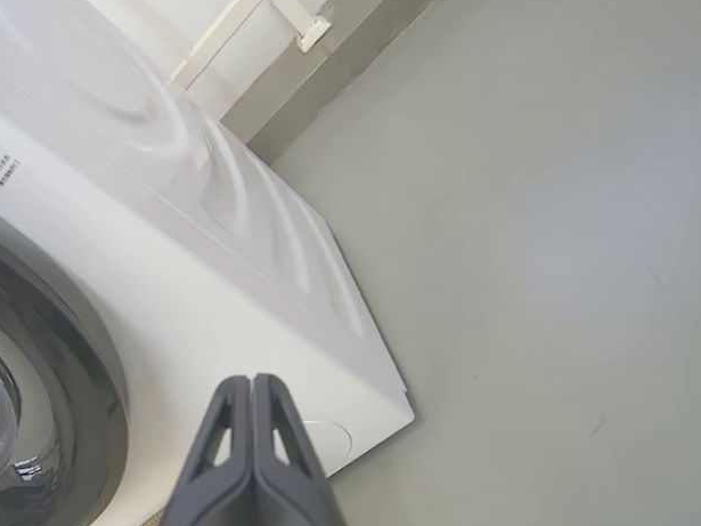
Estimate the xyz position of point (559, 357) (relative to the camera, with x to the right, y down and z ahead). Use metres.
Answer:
(0.180, 0.085, 0.532)

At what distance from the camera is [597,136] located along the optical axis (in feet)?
2.149

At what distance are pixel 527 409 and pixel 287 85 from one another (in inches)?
31.08

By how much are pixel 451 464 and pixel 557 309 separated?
174 millimetres

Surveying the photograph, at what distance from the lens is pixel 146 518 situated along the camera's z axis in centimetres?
54.5

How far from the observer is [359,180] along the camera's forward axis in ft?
3.017

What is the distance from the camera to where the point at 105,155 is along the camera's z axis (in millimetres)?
378

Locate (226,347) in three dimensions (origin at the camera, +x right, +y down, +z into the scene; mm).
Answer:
(-101, 70, 445)

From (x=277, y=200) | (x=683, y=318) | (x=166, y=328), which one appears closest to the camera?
(x=166, y=328)

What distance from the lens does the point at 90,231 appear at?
0.356 meters

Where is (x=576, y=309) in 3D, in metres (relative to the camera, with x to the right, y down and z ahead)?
(0.199, 0.044, 0.549)

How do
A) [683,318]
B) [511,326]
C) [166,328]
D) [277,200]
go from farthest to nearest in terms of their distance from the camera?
1. [277,200]
2. [511,326]
3. [683,318]
4. [166,328]

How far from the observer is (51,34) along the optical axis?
437 millimetres

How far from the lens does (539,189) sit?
0.665 meters

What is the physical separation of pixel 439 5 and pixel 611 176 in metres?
0.621

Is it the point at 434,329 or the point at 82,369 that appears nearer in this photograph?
the point at 82,369

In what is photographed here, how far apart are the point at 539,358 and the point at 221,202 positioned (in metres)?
0.321

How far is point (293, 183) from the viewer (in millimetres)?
1071

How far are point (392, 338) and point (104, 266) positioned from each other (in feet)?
1.250

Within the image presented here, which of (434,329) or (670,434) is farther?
(434,329)

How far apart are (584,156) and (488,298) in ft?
0.591

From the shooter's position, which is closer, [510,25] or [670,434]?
[670,434]

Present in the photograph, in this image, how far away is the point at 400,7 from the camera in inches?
42.46
